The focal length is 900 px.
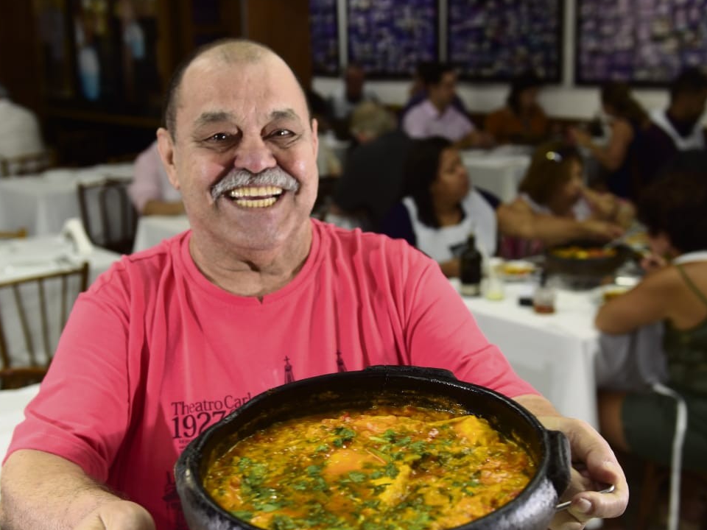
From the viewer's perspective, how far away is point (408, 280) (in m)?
1.43

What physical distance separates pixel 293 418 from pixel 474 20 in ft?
25.5

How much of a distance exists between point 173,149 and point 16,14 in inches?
423

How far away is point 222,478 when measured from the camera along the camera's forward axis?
3.35 ft

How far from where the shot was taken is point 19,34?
1107cm

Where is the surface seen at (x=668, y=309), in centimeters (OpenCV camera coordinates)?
(103, 15, 295)

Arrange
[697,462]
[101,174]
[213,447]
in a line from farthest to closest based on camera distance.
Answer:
[101,174] → [697,462] → [213,447]

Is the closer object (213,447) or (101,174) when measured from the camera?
(213,447)

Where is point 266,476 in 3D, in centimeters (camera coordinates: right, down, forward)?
(-10, 24, 102)

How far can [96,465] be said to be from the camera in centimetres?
125

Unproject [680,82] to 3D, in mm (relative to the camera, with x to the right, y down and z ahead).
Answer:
(2223, -1245, 6155)

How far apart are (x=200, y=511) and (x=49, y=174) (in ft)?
21.0

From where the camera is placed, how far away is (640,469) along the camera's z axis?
3.55 meters

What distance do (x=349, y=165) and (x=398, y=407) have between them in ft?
11.8

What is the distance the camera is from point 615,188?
20.4 ft

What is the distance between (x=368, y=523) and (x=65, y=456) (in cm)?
50

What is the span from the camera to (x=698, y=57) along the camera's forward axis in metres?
6.76

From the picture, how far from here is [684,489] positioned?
11.1ft

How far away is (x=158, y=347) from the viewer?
1349 mm

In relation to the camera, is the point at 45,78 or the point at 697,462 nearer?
the point at 697,462

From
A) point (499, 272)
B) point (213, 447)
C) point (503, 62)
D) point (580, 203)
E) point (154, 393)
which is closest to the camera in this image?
point (213, 447)

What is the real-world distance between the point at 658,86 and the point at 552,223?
3434 millimetres

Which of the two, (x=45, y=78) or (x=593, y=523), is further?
(x=45, y=78)
